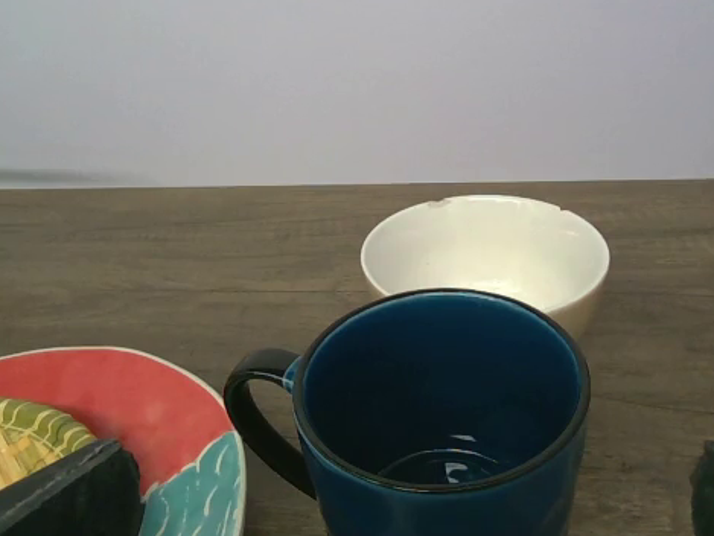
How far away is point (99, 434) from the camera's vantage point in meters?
0.256

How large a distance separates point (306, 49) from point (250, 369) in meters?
0.338

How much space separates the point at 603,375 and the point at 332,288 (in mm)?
173

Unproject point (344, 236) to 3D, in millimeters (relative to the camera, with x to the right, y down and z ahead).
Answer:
(-8, -23, 442)

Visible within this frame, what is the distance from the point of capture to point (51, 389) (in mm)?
275

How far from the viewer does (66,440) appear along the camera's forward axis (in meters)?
0.231

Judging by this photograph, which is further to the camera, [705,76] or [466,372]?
[705,76]

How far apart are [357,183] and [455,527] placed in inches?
15.64

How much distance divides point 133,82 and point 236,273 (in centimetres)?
22.0

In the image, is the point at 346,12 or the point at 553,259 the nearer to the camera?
the point at 553,259

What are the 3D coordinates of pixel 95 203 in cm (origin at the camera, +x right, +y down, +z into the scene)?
(-23.3, -5.8, 54.8)

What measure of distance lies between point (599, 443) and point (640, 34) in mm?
320

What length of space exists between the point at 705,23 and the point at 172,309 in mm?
423

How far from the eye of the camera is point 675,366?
28.7cm

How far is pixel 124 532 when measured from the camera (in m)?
0.094

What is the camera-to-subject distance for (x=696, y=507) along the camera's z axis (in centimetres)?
9.0

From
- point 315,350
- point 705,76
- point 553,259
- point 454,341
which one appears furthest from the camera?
point 705,76

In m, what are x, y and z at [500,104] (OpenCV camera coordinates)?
(0.115, -0.132, 0.469)

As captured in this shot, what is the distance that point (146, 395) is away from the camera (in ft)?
0.851

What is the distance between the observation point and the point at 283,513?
244 mm

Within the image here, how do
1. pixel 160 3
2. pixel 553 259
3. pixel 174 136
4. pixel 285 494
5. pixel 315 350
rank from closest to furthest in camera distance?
pixel 315 350 < pixel 285 494 < pixel 553 259 < pixel 160 3 < pixel 174 136

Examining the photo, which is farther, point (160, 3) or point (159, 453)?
point (160, 3)

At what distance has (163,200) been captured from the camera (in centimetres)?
53.7
